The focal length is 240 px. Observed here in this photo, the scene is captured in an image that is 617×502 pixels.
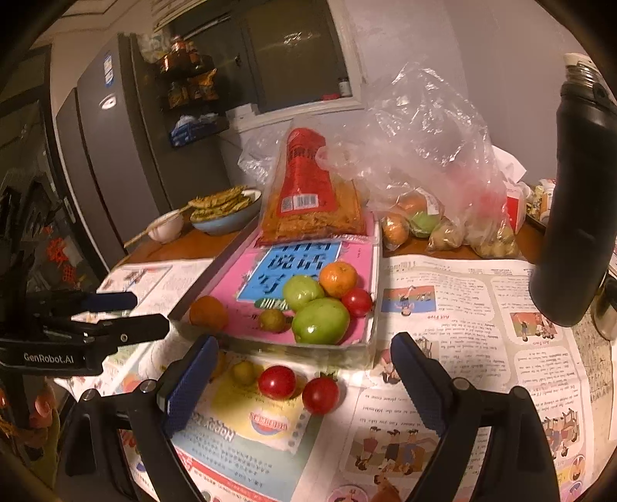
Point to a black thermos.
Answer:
(574, 201)

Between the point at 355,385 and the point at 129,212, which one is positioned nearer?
the point at 355,385

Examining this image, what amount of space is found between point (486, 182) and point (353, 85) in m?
1.175

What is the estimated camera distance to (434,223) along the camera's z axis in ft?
1.025

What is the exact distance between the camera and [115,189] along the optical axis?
2.784 ft

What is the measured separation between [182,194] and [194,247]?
2.365 ft

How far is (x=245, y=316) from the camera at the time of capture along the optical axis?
10.43 inches

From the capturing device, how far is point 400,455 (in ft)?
0.403

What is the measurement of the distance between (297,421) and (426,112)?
15.14 inches

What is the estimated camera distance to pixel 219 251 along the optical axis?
0.445 m

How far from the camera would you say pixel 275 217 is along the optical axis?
0.379 m

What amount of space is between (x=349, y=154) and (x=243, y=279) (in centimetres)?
24.2

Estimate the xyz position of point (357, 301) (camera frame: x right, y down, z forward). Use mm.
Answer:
(48, 30, 218)

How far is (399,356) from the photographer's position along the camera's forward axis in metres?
0.100

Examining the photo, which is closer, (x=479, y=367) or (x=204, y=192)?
(x=479, y=367)

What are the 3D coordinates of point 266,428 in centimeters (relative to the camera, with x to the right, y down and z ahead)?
(-3.3, 13.0, 16.2)

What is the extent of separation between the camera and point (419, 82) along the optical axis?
0.222 m

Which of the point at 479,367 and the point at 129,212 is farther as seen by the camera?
the point at 129,212
